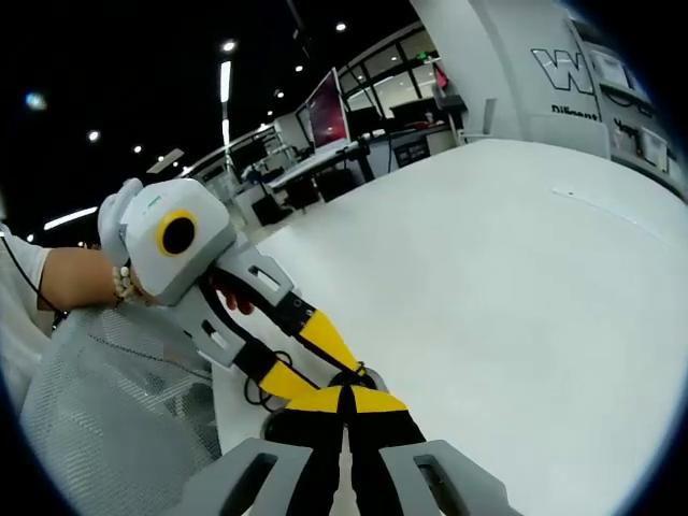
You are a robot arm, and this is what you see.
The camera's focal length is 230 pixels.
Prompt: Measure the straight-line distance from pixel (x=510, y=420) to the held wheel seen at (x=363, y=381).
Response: 100 millimetres.

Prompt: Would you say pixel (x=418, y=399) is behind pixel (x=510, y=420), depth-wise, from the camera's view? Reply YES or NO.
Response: YES.

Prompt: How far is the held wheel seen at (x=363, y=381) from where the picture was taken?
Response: 135 millimetres.

